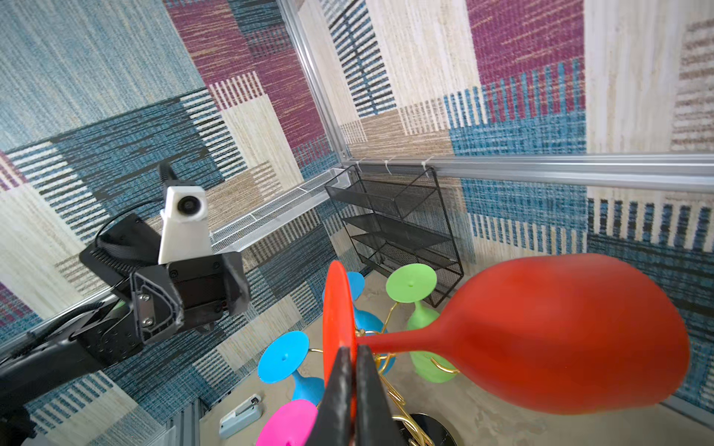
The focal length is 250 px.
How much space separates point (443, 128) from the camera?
0.515 metres

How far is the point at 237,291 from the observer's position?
9.78 inches

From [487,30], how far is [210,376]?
1.031m

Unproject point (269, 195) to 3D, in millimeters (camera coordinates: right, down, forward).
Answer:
(-259, -72, 777)

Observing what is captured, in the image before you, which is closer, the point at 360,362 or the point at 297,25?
the point at 360,362

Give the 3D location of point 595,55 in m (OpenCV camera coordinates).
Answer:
(0.287, -0.183, 0.297)

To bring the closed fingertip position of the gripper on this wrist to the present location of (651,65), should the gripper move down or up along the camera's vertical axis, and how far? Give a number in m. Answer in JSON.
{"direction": "up", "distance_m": 0.206}

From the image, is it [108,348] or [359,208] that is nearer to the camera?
[108,348]

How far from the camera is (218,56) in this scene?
65.0 centimetres

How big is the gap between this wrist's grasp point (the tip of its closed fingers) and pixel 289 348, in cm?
30.1

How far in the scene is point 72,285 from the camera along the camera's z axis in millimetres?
570

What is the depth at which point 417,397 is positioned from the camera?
533 mm

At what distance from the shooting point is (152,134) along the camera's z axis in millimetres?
605

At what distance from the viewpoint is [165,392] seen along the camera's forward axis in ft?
2.329

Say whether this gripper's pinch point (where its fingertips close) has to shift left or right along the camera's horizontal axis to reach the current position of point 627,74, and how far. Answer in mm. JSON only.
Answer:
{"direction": "right", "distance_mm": 314}

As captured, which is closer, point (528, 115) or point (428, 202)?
point (528, 115)

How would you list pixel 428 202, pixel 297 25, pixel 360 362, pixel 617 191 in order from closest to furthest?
pixel 360 362 < pixel 617 191 < pixel 428 202 < pixel 297 25

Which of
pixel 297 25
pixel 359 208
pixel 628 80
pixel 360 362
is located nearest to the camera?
pixel 360 362

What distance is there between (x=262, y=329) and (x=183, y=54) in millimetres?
758

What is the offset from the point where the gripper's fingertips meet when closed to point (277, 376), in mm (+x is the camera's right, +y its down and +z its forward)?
(-95, 135, 224)

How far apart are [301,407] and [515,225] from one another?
1.581 feet

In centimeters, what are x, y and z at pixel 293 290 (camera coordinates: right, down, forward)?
(-20.4, 22.6, 86.9)

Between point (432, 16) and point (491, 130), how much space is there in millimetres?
202

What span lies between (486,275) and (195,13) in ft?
2.712

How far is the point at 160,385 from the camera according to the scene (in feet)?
2.297

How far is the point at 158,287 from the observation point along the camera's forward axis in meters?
0.221

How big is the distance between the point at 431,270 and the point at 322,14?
2.068ft
